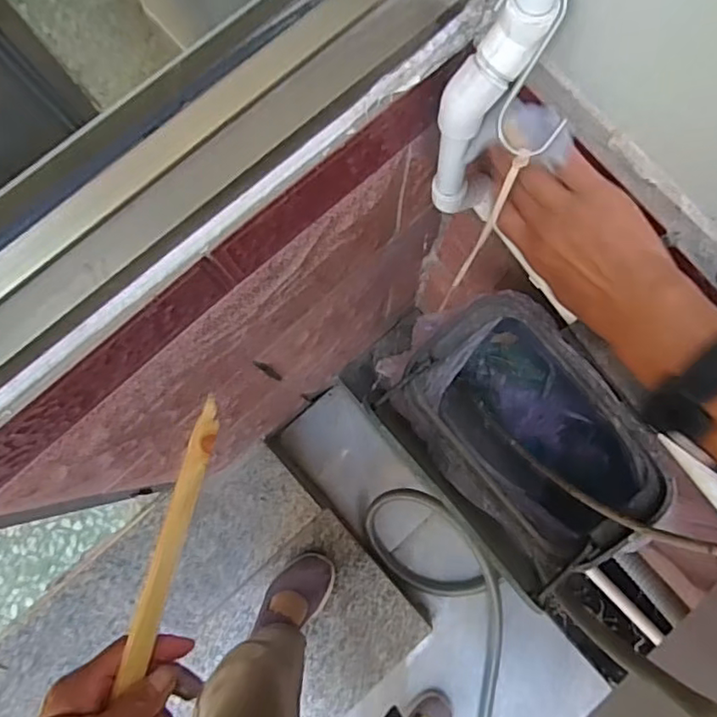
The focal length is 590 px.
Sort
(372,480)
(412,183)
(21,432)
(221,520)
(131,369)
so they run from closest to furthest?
(21,432)
(131,369)
(412,183)
(221,520)
(372,480)

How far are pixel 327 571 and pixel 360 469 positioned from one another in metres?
0.200

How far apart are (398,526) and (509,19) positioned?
3.227 feet

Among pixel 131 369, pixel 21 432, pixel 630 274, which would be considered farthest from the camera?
pixel 131 369

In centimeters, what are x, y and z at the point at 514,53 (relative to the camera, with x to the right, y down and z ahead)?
(8.5, -16.7, 31.6)

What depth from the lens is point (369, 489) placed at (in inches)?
45.27

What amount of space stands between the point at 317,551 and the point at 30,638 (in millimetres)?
505

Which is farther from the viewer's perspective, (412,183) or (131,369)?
(412,183)

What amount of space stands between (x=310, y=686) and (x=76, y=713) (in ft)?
2.601

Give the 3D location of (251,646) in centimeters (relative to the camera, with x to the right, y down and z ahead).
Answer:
(-13.5, 36.5, 75.0)

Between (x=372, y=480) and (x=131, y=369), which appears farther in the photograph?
(x=372, y=480)

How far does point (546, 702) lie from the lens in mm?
1111

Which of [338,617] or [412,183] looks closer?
[412,183]

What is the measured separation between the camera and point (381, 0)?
331mm

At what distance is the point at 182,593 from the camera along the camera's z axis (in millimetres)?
1020

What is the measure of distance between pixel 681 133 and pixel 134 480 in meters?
0.591

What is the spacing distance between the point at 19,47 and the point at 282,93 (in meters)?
0.616

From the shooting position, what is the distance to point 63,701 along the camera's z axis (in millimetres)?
376

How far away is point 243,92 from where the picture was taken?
0.320 m

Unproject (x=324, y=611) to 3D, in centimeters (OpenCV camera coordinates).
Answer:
(-6.2, 46.7, 108.6)

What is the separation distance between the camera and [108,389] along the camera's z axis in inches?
15.72

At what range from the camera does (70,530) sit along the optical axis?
3.427 ft

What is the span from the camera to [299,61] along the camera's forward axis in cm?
32.4
